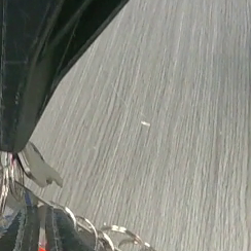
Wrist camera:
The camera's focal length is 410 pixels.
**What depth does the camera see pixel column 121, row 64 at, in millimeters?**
437 millimeters

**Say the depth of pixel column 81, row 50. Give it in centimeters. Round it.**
14 centimeters

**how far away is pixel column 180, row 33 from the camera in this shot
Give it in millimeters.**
477 millimeters

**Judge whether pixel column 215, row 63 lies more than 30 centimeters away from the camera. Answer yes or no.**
yes

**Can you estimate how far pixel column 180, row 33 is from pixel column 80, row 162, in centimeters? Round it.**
21 centimeters

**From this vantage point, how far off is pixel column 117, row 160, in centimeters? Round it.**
35 centimeters

